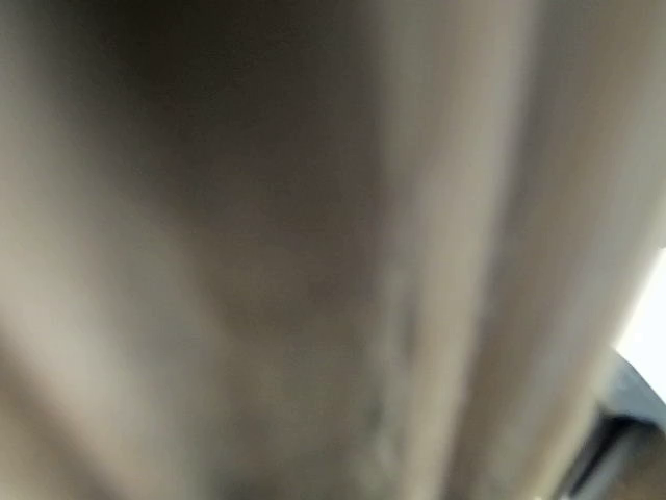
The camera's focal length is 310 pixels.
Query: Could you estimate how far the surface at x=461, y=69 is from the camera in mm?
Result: About 76 millimeters
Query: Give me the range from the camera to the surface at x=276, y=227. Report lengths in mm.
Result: About 80 millimeters
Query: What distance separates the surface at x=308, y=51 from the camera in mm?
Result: About 65 millimeters
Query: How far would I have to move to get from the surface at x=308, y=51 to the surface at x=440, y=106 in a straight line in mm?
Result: About 33 millimeters
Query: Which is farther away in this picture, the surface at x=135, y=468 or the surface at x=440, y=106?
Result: The surface at x=135, y=468
